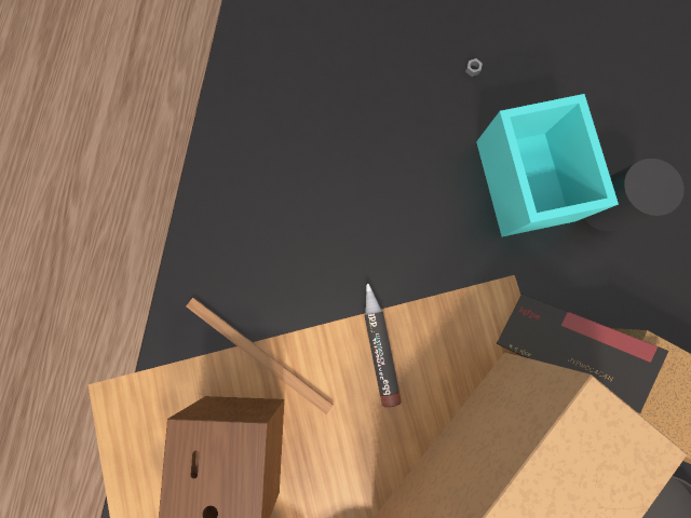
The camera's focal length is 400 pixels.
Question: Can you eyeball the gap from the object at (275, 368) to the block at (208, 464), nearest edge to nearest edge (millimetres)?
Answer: 12

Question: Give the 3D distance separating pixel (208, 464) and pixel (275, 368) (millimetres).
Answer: 94

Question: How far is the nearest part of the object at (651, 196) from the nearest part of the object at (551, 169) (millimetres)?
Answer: 7

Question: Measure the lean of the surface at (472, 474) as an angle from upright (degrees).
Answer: 0

